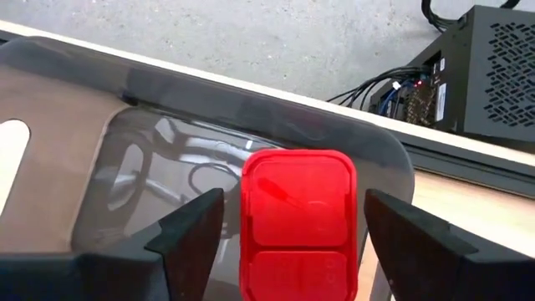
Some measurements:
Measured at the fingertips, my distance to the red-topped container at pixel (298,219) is 1 centimeter.
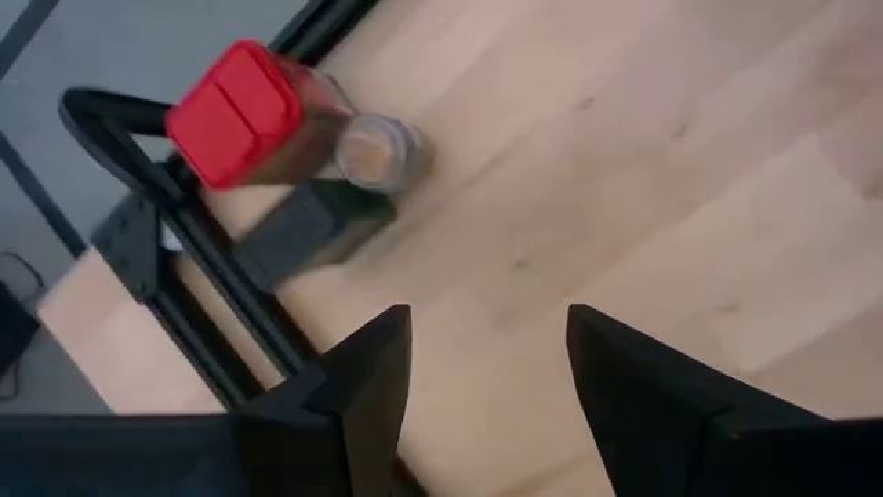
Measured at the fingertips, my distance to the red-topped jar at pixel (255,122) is 15 centimeters.
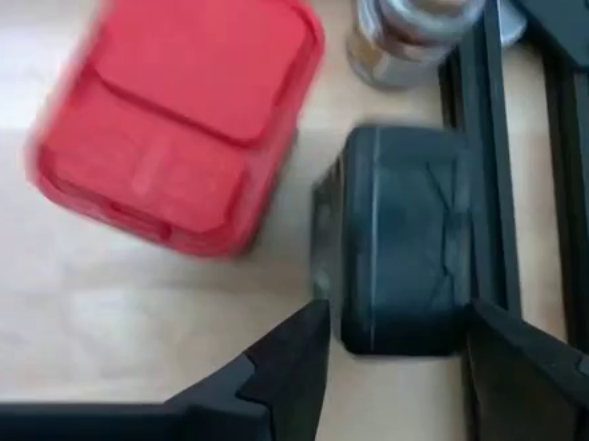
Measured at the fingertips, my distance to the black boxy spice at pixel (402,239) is 2 centimeters.
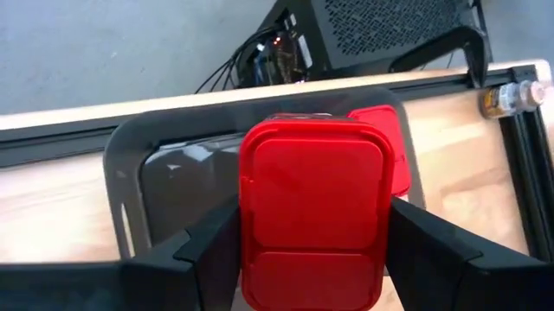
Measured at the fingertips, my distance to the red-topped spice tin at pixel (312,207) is 3 centimeters.
